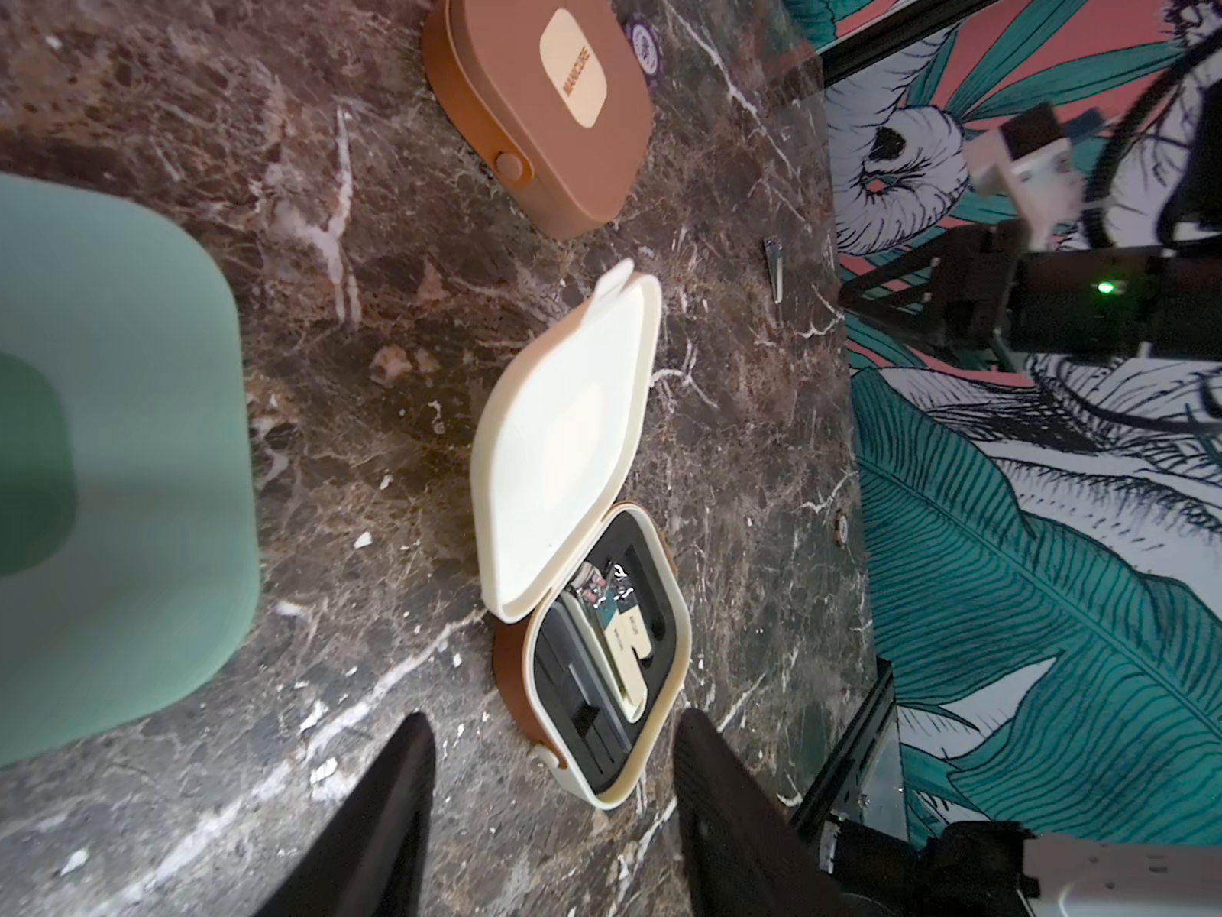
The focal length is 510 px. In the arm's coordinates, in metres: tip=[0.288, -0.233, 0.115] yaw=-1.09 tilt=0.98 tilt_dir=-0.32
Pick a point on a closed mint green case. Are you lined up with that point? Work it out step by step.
Closed mint green case: pixel (30, 475)
Spot straight below the gripper: (320, 650)
Offset right in the picture ≈ -0.071 m
Offset up in the picture ≈ 0.046 m
Picture right, in the arm's axes = (cos(yaw), sin(yaw)) = (cos(-1.09), sin(-1.09)) = (0.462, -0.887)
Picture up, in the arm's axes = (-sin(yaw), cos(yaw)) = (0.887, 0.462)
Move = offset right * picture right + offset up * picture up = -0.071 * (0.462, -0.887) + 0.046 * (0.887, 0.462) = (0.008, 0.084) m
New position = tip + move = (0.288, -0.233) + (0.008, 0.084) = (0.296, -0.149) m
Distance to move = sqrt(0.008^2 + 0.084^2) = 0.084 m
Lined up (within 0.02 m)? 0.084 >= 0.02, so no
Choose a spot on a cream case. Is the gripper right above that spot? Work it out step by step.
Cream case: pixel (676, 662)
Spot straight below the gripper: (320, 650)
Offset right in the picture ≈ 0.189 m
Offset up in the picture ≈ -0.034 m
Picture right, in the arm's axes = (cos(yaw), sin(yaw)) = (cos(-1.09), sin(-1.09)) = (0.462, -0.887)
Picture up, in the arm's axes = (-sin(yaw), cos(yaw)) = (0.887, 0.462)
Move = offset right * picture right + offset up * picture up = 0.189 * (0.462, -0.887) + (-0.034) * (0.887, 0.462) = (0.057, -0.183) m
New position = tip + move = (0.288, -0.233) + (0.057, -0.183) = (0.345, -0.416) m
Distance to move = sqrt(0.057^2 + (-0.183)^2) = 0.192 m
Lined up (within 0.02 m)? 0.192 >= 0.02, so no
